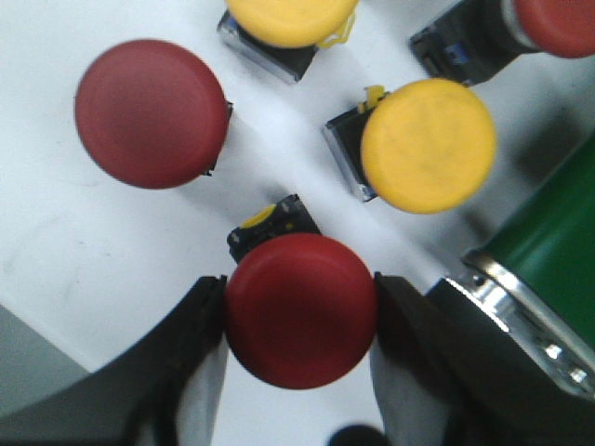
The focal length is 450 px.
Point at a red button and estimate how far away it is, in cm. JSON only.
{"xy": [152, 106], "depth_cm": 11.9}
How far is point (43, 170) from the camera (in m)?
0.189
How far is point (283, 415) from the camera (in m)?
0.214
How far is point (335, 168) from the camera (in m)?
0.203
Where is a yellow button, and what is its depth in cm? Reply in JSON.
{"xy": [429, 139], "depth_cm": 12.9}
